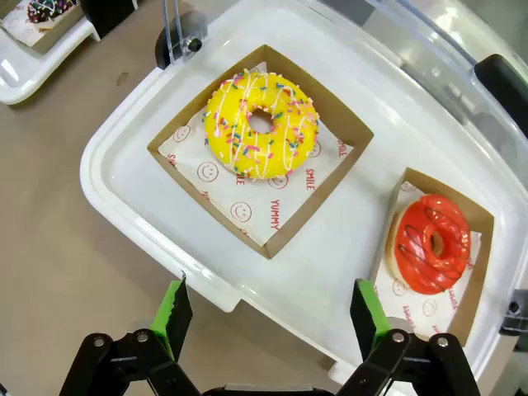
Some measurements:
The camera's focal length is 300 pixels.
Query: If the yellow donut at pixel <257, 156> stays put and the red-glazed donut at pixel <430, 241> is nudged so they touch, which way is the red-glazed donut at pixel <430, 241> nudged, right or left, as the camera sees it?
Result: left
Query: If a strip of tape covers one side edge of the picture far enough to hide the red-glazed donut at pixel <430, 241> but not the yellow donut at pixel <257, 156>, which edge is it on: left or right?
Result: right
